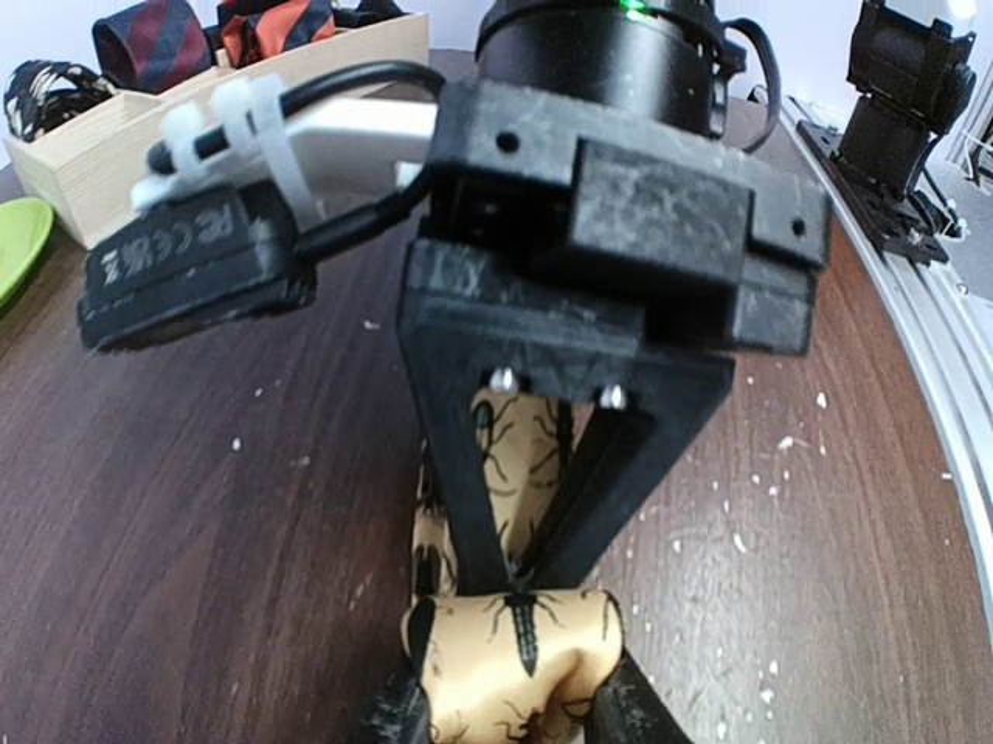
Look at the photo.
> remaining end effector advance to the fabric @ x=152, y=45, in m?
Along where the gripper points, the separation between its tips and the fabric @ x=152, y=45 is 0.247 metres.
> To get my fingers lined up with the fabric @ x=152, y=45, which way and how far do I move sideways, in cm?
The horizontal offset in the image from the tool tip to the fabric @ x=152, y=45 is 24.1 centimetres left.
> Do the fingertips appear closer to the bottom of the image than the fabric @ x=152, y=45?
Yes.
